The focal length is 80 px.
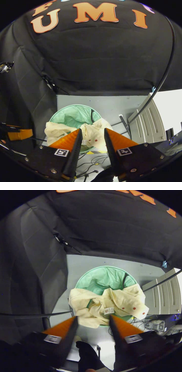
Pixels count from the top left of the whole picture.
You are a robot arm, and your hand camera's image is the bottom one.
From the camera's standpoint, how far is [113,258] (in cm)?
110.9

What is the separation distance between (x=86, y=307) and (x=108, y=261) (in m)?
0.865

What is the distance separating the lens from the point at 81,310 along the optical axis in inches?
16.26

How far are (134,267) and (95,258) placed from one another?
0.603 meters

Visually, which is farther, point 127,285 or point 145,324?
point 145,324

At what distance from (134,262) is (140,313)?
1.012 meters

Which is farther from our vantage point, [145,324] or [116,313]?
[145,324]

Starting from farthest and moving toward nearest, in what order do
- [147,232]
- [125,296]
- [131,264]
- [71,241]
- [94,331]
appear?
[131,264], [71,241], [94,331], [147,232], [125,296]

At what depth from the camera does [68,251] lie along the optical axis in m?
1.048

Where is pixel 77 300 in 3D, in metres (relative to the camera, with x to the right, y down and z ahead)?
(-0.077, 0.125, 0.441)

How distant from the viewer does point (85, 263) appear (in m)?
1.087

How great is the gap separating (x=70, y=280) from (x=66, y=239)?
0.600m

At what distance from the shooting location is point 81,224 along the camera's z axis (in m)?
0.604

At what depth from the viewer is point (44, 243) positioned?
2.085 feet

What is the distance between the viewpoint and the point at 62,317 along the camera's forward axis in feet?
2.826

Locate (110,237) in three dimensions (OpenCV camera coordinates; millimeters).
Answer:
(209, -531, 738)

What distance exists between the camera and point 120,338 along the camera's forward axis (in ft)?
0.218
